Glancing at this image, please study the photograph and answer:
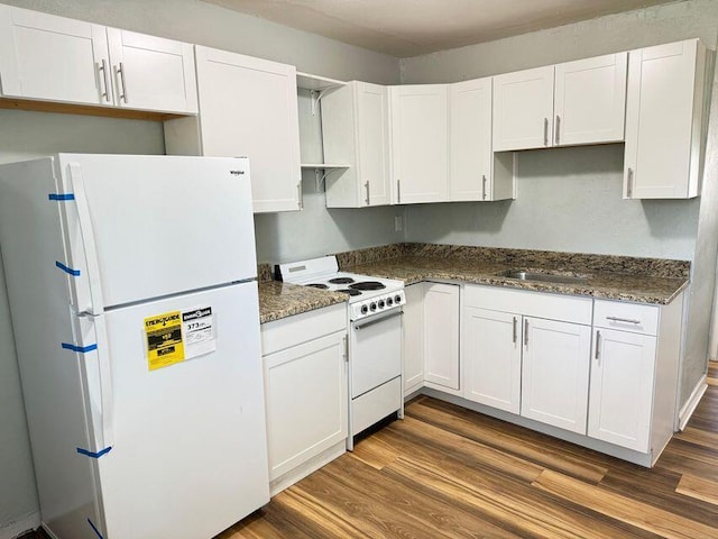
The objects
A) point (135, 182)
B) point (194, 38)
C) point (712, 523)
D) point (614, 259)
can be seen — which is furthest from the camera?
point (614, 259)

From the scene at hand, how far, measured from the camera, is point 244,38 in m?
2.86

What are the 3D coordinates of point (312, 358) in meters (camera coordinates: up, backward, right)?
(-0.47, -2.53, -0.24)

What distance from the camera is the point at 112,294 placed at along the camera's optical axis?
1674mm

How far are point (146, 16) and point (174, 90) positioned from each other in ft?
1.81

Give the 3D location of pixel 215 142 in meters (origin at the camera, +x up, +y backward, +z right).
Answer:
(0.63, -2.38, -0.70)

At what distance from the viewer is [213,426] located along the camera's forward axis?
80.5 inches

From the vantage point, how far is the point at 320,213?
3439 millimetres

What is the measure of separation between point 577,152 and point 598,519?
2.19 m

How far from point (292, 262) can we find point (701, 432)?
9.07 feet

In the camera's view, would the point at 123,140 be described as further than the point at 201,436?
Yes

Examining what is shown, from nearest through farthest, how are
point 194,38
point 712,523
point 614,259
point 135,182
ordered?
point 135,182
point 712,523
point 194,38
point 614,259

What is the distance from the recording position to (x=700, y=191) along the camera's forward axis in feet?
9.09

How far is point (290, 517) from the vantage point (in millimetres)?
2326

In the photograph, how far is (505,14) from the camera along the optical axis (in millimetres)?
2930

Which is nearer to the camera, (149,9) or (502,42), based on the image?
(149,9)

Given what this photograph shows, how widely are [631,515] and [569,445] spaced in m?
0.64

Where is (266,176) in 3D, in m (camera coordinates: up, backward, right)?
(0.51, -2.64, -0.51)

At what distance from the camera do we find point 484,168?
3305 mm

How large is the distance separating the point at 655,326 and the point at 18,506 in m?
3.17

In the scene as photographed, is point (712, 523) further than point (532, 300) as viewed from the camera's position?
No

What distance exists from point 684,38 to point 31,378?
3778 mm

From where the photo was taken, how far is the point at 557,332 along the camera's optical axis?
2801 millimetres
